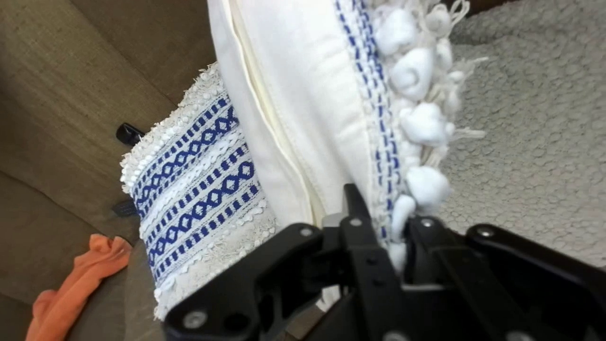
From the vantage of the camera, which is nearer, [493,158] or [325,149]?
[325,149]

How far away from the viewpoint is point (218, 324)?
0.270ft

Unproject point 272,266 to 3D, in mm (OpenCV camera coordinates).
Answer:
(-10, 28, 101)

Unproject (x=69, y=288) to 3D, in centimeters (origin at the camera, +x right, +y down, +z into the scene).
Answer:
(-73.4, 36.2, 108.2)

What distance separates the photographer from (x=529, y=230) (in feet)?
1.461

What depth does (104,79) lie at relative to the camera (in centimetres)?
77.5

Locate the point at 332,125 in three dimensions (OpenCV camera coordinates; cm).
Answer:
(1.1, -1.9, 14.4)

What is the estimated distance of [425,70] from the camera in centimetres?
13.0

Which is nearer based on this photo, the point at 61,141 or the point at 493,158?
the point at 493,158

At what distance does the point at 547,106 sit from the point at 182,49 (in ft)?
2.196

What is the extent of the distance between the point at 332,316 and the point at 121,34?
0.813 meters

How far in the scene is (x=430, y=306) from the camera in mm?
89

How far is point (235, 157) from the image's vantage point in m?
0.677

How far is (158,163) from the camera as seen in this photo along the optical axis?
78.6cm

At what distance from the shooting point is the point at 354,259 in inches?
3.87

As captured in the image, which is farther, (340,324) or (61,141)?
(61,141)

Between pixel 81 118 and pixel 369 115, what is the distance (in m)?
0.893

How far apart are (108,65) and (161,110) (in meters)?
0.140

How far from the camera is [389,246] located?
140mm

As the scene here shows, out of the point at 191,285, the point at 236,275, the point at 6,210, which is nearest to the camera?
the point at 236,275

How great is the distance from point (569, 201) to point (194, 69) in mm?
714

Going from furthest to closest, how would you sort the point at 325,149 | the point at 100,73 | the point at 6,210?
the point at 6,210
the point at 100,73
the point at 325,149

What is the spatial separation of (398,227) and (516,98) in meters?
0.407
